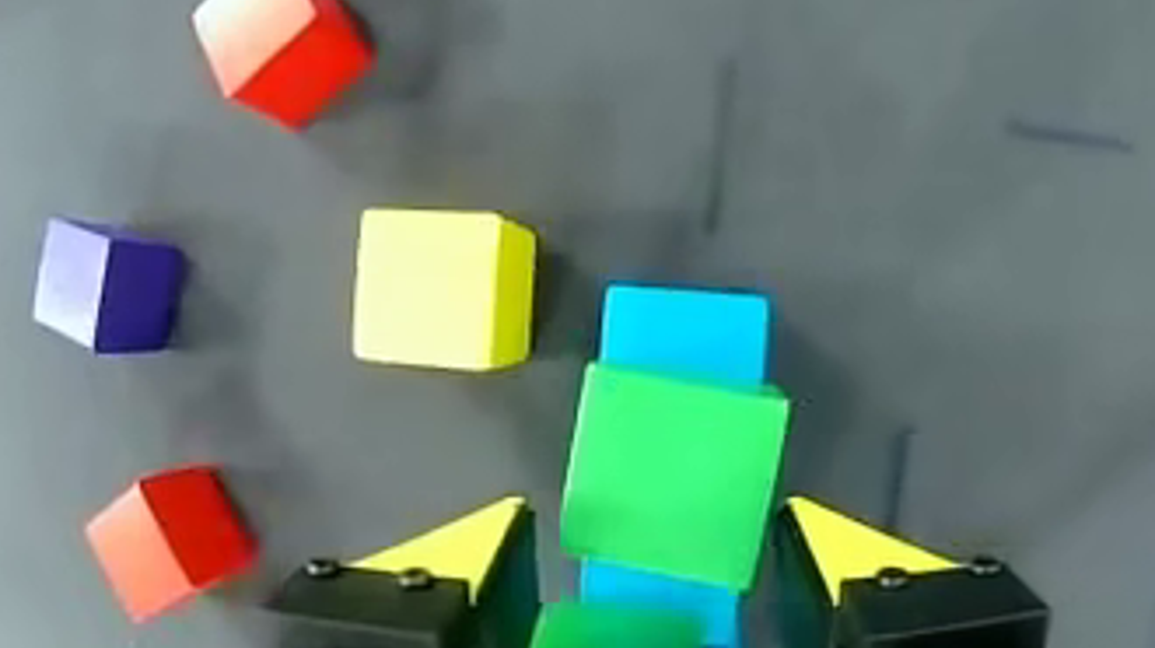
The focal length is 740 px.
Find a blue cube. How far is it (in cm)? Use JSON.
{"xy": [684, 334], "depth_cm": 13.2}
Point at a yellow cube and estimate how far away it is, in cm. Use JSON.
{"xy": [442, 281], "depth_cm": 13.7}
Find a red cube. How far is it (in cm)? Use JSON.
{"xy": [173, 537], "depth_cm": 13.6}
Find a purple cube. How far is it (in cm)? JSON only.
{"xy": [110, 285], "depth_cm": 14.4}
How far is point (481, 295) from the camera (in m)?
0.136
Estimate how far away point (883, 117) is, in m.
0.166
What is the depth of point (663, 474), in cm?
9.9
